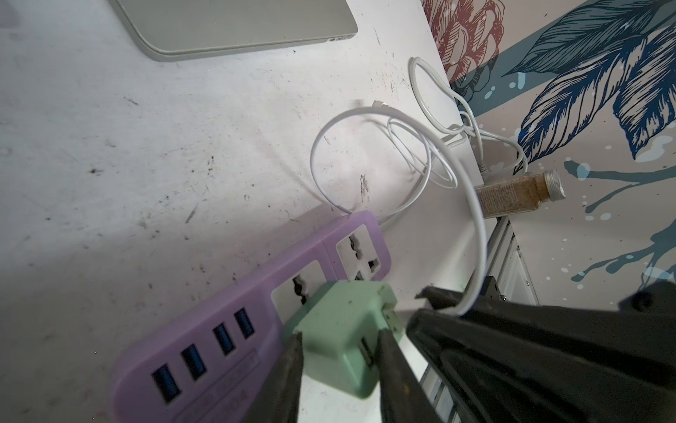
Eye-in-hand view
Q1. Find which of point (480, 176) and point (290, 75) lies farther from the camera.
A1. Point (480, 176)

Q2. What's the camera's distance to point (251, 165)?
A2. About 15.7 cm

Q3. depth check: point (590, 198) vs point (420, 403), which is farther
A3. Point (590, 198)

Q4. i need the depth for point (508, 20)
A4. About 43.8 cm

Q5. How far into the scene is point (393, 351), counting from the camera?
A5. About 8.0 cm

